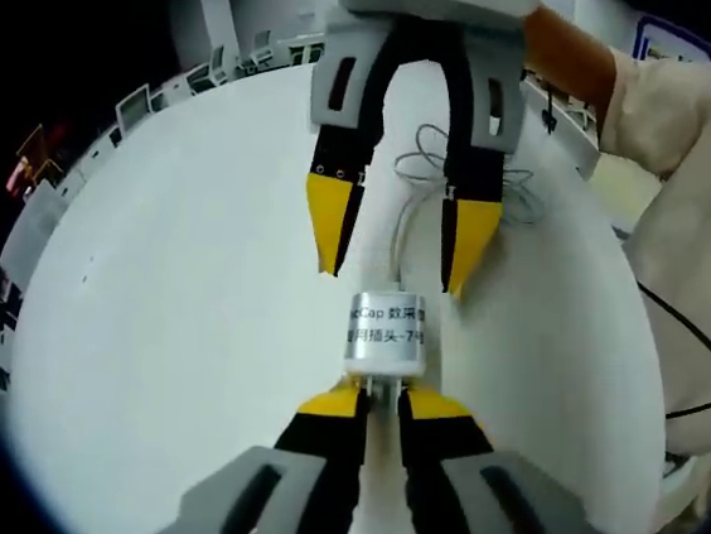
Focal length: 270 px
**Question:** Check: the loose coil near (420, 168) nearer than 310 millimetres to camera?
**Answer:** Yes.

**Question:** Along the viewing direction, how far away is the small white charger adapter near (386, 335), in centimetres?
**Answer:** 10.4 centimetres.

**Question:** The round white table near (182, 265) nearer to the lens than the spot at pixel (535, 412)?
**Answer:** No.

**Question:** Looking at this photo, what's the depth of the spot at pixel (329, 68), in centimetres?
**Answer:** 8.7 centimetres.

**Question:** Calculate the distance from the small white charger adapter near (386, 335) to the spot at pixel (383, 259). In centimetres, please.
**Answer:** 7.9 centimetres.

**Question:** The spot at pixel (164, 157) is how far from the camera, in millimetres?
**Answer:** 358 millimetres.

